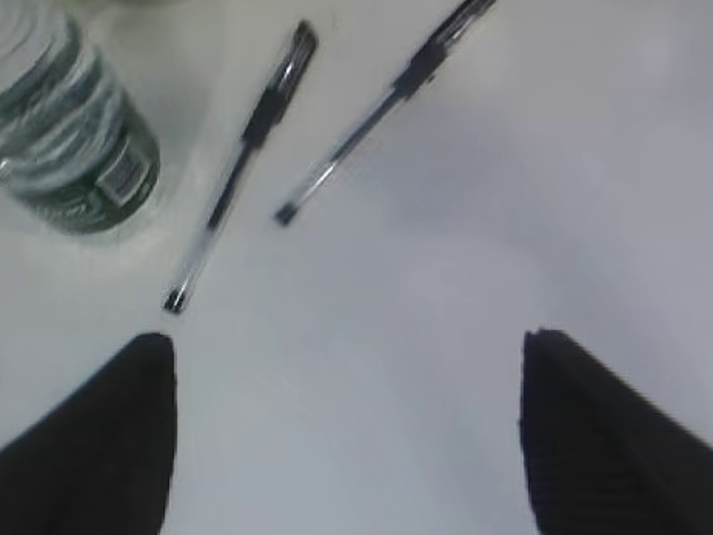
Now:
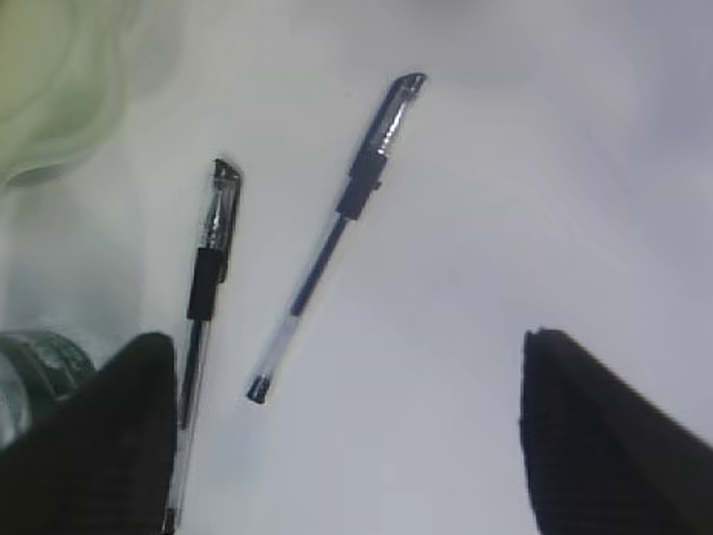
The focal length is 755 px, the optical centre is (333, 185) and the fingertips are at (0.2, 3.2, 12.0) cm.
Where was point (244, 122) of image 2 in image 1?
[332, 0]
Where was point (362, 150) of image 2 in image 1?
[427, 44]
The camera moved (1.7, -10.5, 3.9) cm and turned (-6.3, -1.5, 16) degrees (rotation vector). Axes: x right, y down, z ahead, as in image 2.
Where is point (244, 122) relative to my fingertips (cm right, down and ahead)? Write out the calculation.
Same point in image 1: (332, 0)
Lens distortion: small
Corrected for the turn = (332, 0) rotated by (6.3, 1.5, -16) degrees = (287, -85)
Parallax in y = -85 - 122 = -207 px
Pixels from centre = -85 - 185 = -270 px
Depth = (focal length * move down - pixels from centre * move ahead) / parallax = (755 * (-10.5) - (-270) * 3.9) / (-207) = (-7927.5 - (-1053)) / (-207) = -6874.5 / (-207) = 33.2 cm
Right of the camera = (x - centre x) * depth / focal length = (244 - 333) * 33.2 / 755 = -3.9 cm
Down from the camera = (y - centre y) * depth / focal length = (122 - 185) * 33.2 / 755 = -2.8 cm
From the fingertips = (right, down, depth) - fingertips = (-3.9, -2.8, 33.2) - (0.2, 3.2, 12.0) = (-4.1, -6.0, 21.2) cm
Would closing now pinch that exact spot? no
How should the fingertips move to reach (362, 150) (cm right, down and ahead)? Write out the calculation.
Same point in image 1: (427, 44)
Lens distortion: small
Corrected for the turn = (427, 44) rotated by (6.3, 1.5, -16) degrees = (394, -68)
Parallax in y = -68 - 150 = -218 px
Pixels from centre = -68 - 185 = -253 px
Depth = (focal length * move down - pixels from centre * move ahead) / parallax = (755 * (-10.5) - (-253) * 3.9) / (-218) = (-7927.5 - (-986.7)) / (-218) = -6940.8 / (-218) = 31.8 cm
Right of the camera = (x - centre x) * depth / focal length = (362 - 333) * 31.8 / 755 = 1.2 cm
Down from the camera = (y - centre y) * depth / focal length = (150 - 185) * 31.8 / 755 = -1.5 cm
From the fingertips = (right, down, depth) - fingertips = (1.2, -1.5, 31.8) - (0.2, 3.2, 12.0) = (1.0, -4.7, 19.8) cm
Would closing now pinch that exact spot? no
